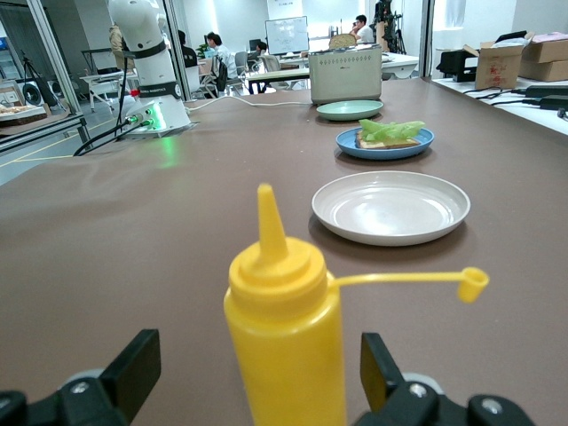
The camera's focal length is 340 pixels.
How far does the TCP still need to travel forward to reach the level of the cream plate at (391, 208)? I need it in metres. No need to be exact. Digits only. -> 0.31
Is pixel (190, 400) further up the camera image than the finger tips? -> no
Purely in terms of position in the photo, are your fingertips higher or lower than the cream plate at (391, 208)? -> lower
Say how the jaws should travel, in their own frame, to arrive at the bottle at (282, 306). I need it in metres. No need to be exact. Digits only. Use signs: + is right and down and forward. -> [+0.01, -0.03, -0.04]
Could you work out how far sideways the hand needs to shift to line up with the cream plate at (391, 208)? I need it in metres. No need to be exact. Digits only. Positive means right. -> +0.16
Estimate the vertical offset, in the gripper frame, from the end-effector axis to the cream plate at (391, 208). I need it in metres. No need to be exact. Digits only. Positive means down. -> -0.03
